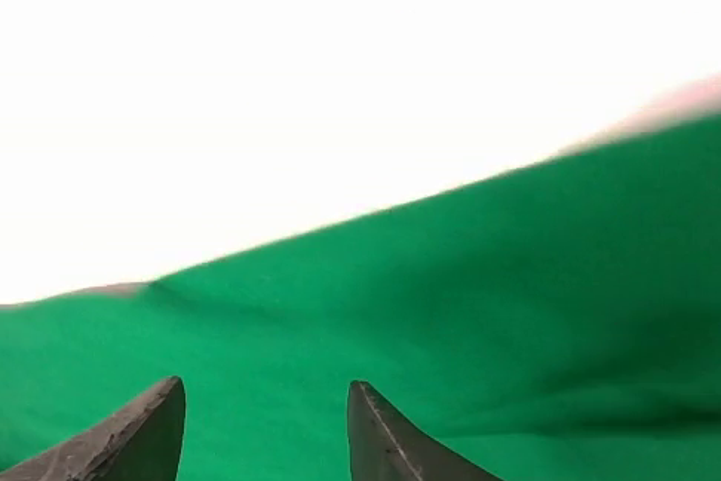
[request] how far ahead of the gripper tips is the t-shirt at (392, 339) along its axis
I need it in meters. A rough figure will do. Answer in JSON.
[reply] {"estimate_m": 0.03}
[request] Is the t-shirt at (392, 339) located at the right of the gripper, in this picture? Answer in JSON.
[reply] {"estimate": true}
